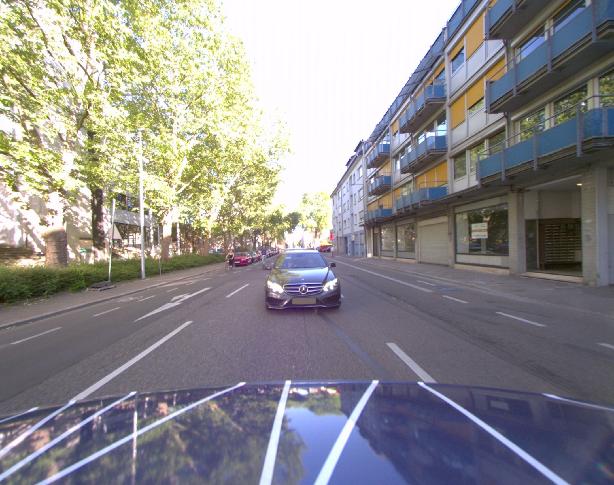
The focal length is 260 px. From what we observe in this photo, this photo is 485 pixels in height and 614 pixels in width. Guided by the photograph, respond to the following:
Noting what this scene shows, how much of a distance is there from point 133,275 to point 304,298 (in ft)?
41.0

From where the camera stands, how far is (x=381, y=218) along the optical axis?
22735 millimetres

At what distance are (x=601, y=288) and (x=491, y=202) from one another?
197 inches

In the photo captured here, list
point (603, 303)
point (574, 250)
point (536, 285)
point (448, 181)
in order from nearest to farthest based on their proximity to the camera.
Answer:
point (603, 303)
point (536, 285)
point (574, 250)
point (448, 181)

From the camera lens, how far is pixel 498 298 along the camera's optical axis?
324 inches

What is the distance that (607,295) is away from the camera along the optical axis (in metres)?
7.50

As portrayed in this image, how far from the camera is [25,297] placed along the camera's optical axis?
304 inches

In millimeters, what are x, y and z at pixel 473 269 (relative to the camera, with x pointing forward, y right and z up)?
(13077, 7971, -1338)

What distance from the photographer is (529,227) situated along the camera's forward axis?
10.4 metres

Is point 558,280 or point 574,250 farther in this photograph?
point 574,250

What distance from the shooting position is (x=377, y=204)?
27055mm

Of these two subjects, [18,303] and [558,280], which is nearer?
[18,303]

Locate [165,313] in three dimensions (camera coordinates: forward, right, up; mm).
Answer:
(6990, -4041, -2014)

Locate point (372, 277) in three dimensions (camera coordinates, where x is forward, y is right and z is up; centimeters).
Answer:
(1376, 339, -185)

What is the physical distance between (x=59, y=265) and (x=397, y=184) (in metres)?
22.0

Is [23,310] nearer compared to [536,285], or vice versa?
[23,310]

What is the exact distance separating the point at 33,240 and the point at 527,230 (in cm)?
2748

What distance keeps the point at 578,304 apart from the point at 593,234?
97.1 inches

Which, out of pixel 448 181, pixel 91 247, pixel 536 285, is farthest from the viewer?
pixel 91 247

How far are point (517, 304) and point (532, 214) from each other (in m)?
4.94

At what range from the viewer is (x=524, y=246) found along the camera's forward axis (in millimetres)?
10432

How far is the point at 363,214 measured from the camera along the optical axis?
30.9 metres

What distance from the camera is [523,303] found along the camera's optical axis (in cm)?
739
